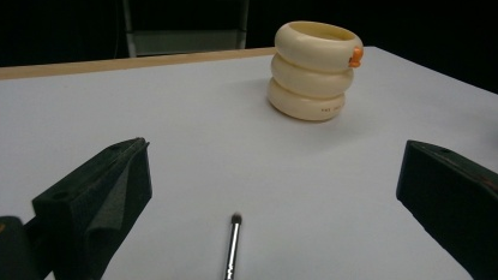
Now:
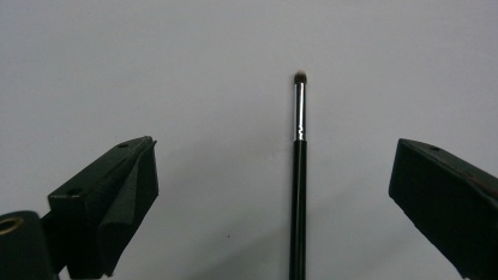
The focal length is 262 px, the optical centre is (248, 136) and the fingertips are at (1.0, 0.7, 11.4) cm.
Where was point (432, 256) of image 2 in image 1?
out of view
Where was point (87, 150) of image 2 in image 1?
out of view
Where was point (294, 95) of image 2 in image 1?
[229, 234]
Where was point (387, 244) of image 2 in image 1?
out of view
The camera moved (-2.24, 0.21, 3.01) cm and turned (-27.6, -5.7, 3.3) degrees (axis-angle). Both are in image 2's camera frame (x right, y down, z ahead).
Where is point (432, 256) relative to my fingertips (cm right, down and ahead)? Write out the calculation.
In image 1: out of view, so can't triangulate
Estimated depth: about 12.9 cm
Right of the camera: about 9.2 cm
Down from the camera: about 6.0 cm
From the fingertips = (right, down, depth) - fingertips = (9.2, 6.0, 12.9) - (1.0, 0.7, 11.4) = (8.2, 5.3, 1.5) cm
If I closed now, would that point be between the fingertips? no
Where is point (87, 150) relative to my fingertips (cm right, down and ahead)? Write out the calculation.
In image 1: out of view, so can't triangulate
Estimated depth: about 15.1 cm
Right of the camera = (x - centre x) * depth / focal length = (87 - 248) * 15.1 / 262 = -9.3 cm
Down from the camera = (y - centre y) * depth / focal length = (150 - 136) * 15.1 / 262 = 0.8 cm
From the fingertips = (right, down, depth) - fingertips = (-9.3, 0.8, 15.1) - (1.0, 0.7, 11.4) = (-10.3, 0.1, 3.7) cm
If I closed now, would that point be between the fingertips? no
